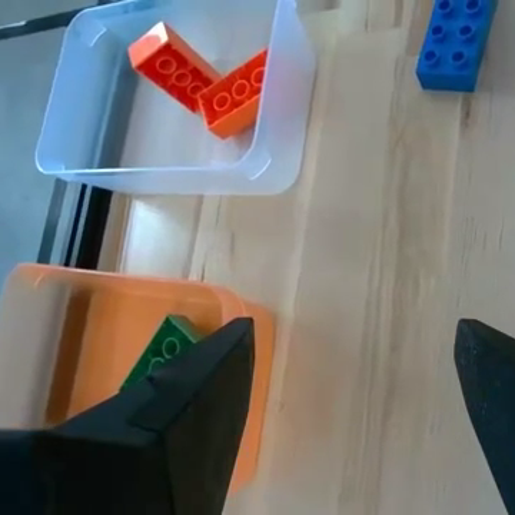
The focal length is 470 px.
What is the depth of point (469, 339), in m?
0.098
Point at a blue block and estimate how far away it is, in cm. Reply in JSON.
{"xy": [449, 63], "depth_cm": 25.7}
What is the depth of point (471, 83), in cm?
26.0
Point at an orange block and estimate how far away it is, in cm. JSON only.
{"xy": [166, 62], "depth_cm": 30.9}
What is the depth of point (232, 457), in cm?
8.9
